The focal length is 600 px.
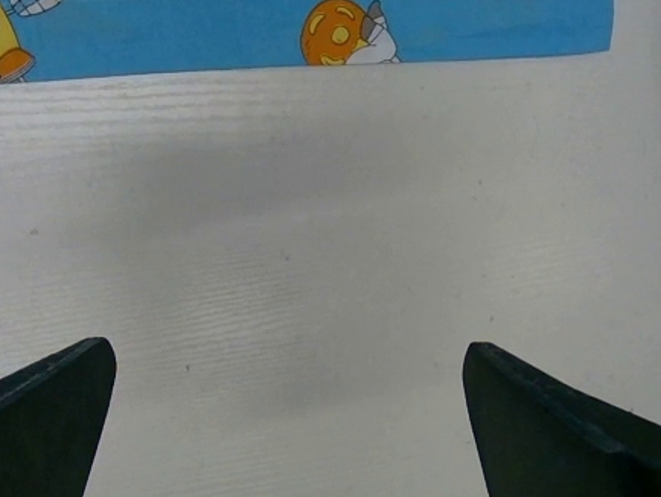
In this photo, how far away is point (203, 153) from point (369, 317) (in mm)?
115

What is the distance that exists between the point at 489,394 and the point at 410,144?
0.598 ft

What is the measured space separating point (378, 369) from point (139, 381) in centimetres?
12.0

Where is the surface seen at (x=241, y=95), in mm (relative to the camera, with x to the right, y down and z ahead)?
(-40, -67, 266)

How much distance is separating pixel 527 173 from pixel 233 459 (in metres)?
0.211

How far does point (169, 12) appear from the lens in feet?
0.826

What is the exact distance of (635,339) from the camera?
0.351 meters

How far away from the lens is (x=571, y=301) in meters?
0.334

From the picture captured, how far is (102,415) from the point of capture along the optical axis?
0.456 feet

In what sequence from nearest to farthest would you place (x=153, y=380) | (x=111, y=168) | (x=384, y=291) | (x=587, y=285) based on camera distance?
(x=111, y=168) < (x=153, y=380) < (x=384, y=291) < (x=587, y=285)

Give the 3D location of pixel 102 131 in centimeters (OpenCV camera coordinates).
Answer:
(-9.7, -5.0, 25.3)

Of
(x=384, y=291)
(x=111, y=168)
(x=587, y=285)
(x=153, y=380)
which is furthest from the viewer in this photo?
(x=587, y=285)

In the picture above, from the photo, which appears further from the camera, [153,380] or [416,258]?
[416,258]

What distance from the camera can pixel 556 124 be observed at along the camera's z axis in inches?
12.22

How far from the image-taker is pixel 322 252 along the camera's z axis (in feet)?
0.950

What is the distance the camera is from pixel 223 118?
0.265m

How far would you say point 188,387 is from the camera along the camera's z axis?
0.284 meters

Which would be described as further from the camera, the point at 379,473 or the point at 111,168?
the point at 379,473

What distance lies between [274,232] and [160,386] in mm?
92

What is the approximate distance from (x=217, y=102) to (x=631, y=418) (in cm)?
21.6

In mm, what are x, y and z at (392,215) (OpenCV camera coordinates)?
(30, -16, 296)

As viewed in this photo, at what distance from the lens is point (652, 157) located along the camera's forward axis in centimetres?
33.0

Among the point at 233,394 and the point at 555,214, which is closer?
the point at 233,394
